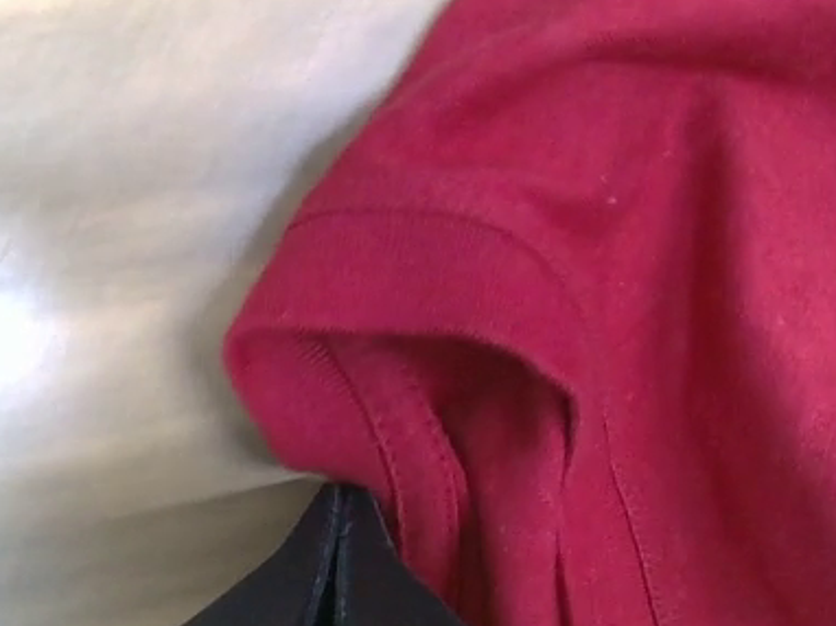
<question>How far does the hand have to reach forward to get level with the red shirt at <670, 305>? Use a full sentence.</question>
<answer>The fingertips would come level with the red shirt at <670, 305> after a forward move of 3.5 cm.</answer>
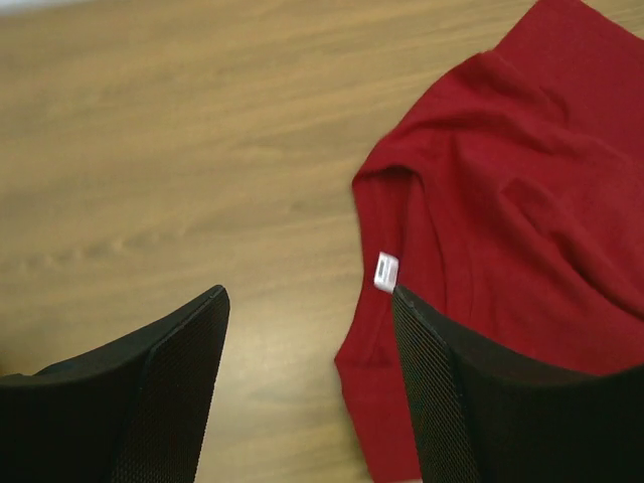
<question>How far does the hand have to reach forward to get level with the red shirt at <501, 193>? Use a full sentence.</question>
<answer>The fingertips would come level with the red shirt at <501, 193> after a forward move of 15.5 cm.</answer>
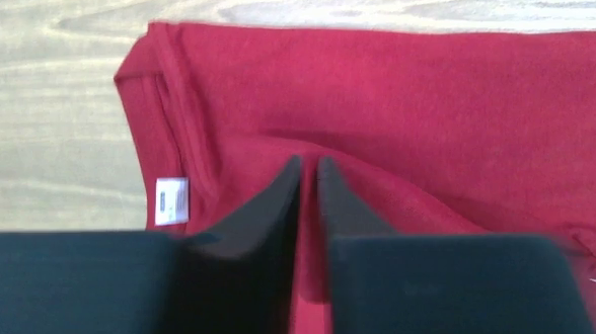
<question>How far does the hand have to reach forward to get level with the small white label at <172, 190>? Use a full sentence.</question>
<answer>The fingertips would come level with the small white label at <172, 190> after a forward move of 3.7 cm.</answer>
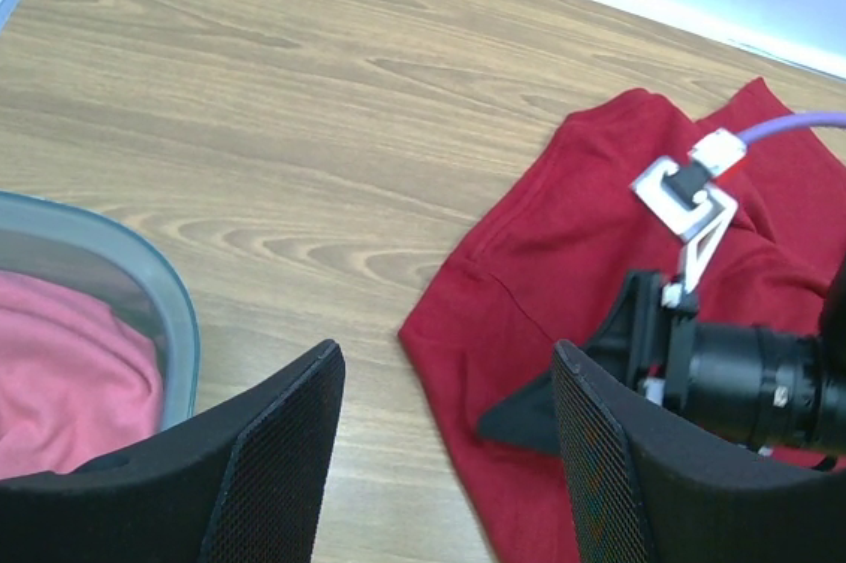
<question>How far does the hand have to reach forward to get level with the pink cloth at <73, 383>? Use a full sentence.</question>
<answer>The fingertips would come level with the pink cloth at <73, 383> after a forward move of 5.0 cm.</answer>
